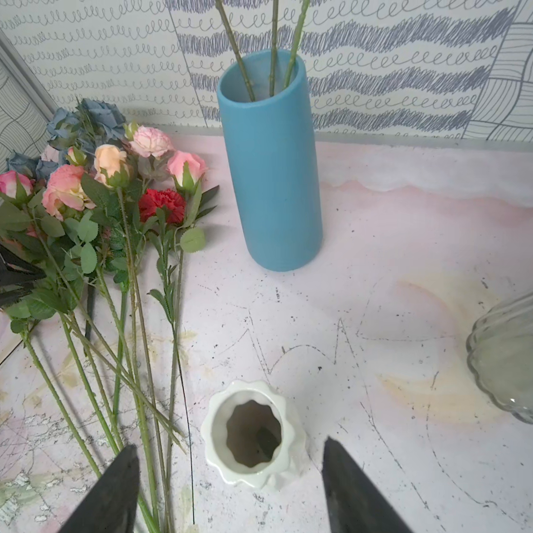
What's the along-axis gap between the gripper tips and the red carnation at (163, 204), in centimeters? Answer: 38.0
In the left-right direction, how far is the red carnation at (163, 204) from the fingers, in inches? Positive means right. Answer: -3.6
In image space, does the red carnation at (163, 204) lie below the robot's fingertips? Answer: no
